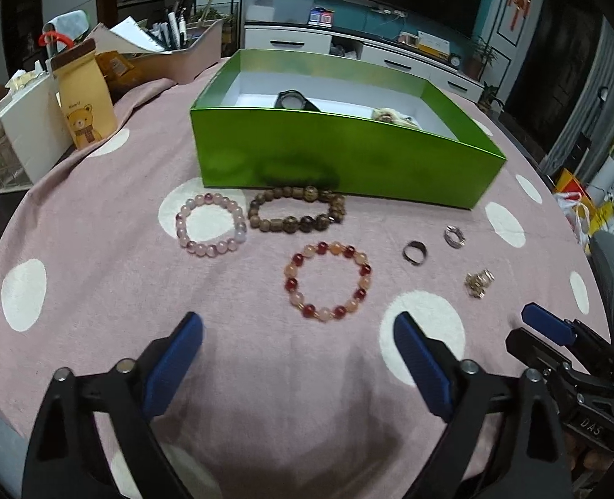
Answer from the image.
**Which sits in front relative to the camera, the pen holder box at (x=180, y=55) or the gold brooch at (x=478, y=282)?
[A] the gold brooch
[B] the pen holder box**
A

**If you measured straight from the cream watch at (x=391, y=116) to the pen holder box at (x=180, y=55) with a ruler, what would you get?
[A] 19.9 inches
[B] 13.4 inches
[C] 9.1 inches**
B

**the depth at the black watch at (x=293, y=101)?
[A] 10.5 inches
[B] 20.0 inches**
A

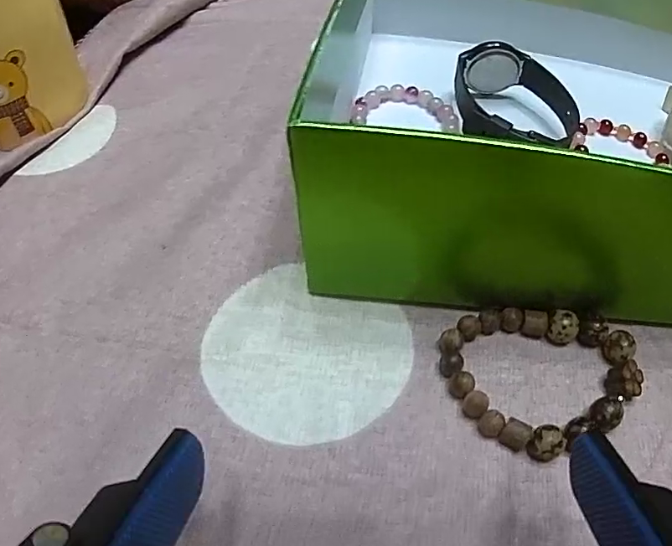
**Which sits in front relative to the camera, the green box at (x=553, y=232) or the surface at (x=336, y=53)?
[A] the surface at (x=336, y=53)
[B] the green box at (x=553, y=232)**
B

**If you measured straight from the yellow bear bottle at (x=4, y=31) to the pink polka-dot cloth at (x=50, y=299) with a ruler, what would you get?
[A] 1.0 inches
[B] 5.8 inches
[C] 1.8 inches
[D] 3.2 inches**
B

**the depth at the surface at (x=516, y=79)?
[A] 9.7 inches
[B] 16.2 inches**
A

